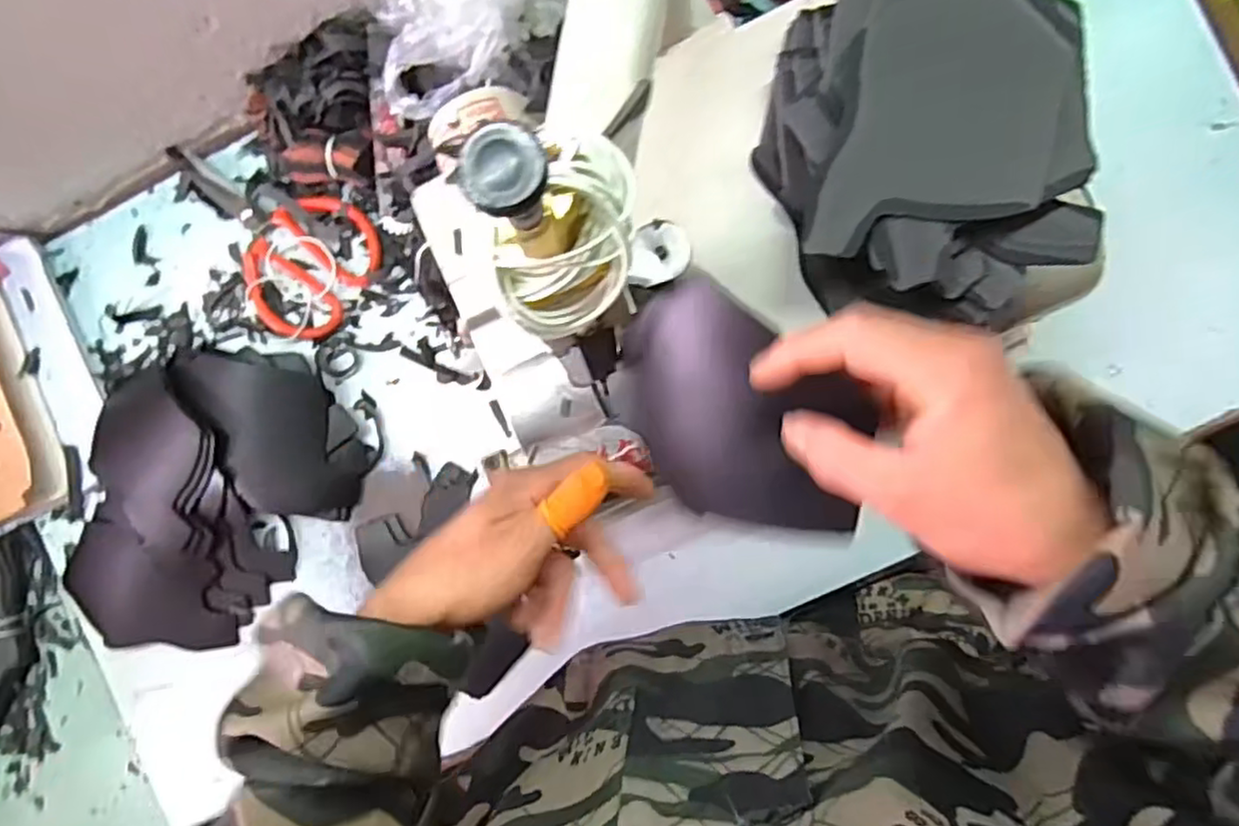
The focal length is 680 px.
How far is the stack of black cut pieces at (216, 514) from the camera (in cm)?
54.6
